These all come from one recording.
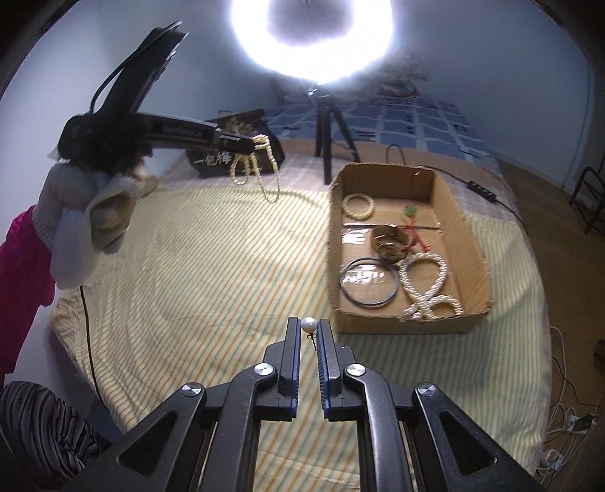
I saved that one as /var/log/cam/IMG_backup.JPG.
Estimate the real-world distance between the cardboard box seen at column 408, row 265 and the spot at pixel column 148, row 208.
about 0.584 meters
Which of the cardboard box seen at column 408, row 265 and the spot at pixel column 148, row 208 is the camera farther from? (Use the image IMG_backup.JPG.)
the spot at pixel column 148, row 208
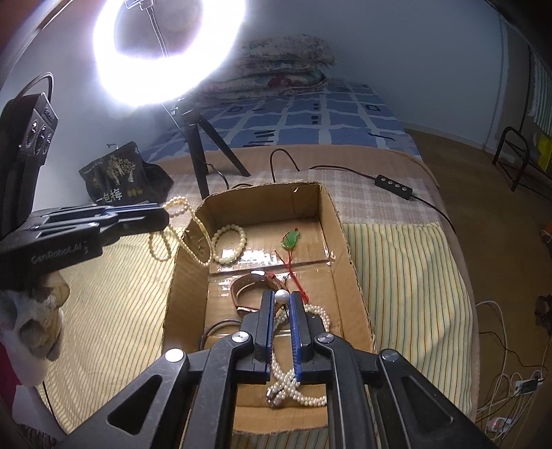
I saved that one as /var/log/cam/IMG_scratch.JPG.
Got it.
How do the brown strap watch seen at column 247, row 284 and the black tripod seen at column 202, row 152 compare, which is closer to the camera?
the brown strap watch
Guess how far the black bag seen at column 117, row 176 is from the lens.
about 0.351 meters
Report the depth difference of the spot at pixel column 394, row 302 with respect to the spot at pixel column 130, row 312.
about -0.039 meters
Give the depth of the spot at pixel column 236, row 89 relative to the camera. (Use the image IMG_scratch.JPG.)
about 0.848 meters
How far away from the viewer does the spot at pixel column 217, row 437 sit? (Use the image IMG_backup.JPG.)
about 0.043 meters
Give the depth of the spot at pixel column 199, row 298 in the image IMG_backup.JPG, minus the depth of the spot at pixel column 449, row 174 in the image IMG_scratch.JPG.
-0.565 meters
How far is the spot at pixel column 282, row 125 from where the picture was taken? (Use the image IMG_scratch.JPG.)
about 0.600 meters
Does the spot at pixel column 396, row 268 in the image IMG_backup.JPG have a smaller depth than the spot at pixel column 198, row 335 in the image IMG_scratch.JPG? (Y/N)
N
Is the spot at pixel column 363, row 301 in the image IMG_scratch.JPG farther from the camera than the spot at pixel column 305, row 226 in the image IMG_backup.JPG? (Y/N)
N
